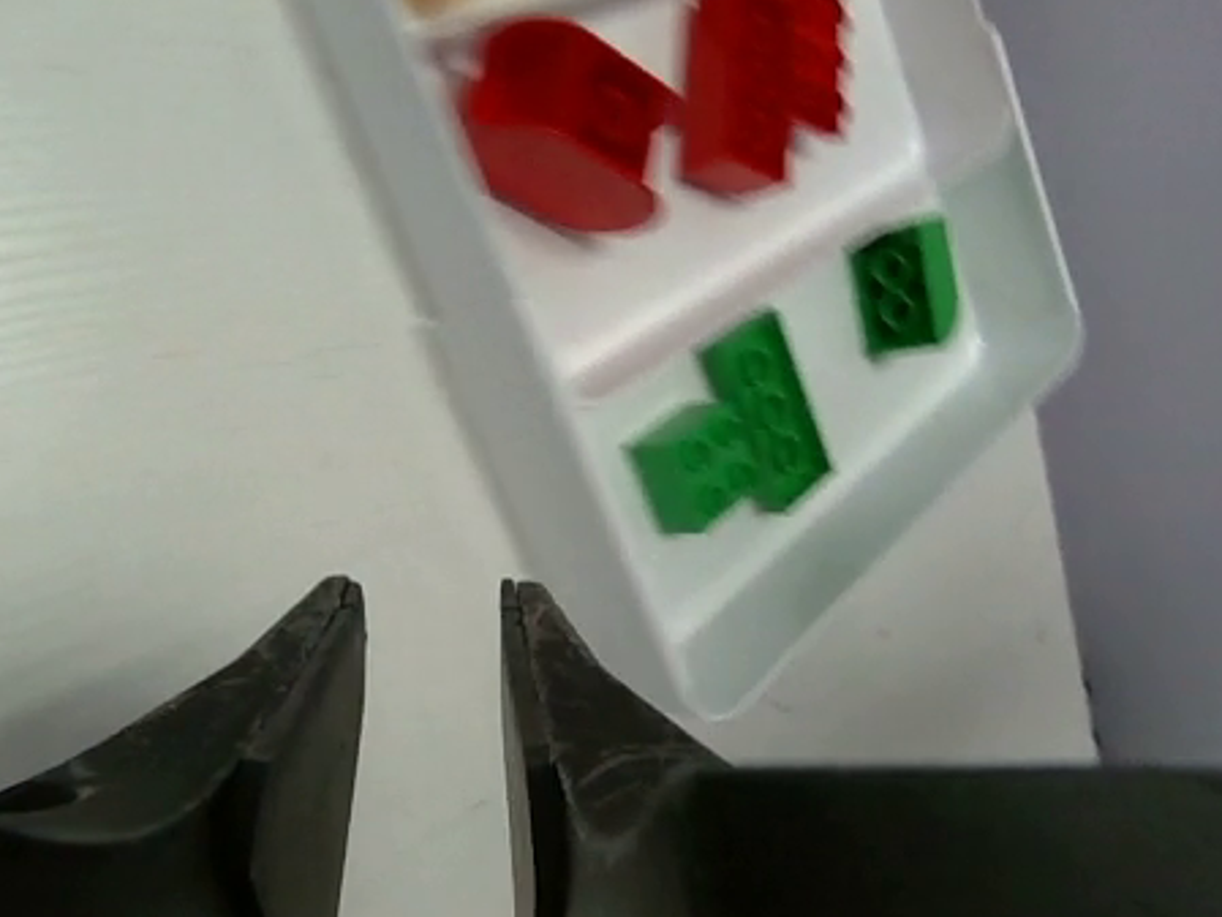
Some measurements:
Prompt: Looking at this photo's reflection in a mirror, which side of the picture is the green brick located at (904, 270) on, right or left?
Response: Left.

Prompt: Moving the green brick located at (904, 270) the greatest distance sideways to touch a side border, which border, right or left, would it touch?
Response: Left.

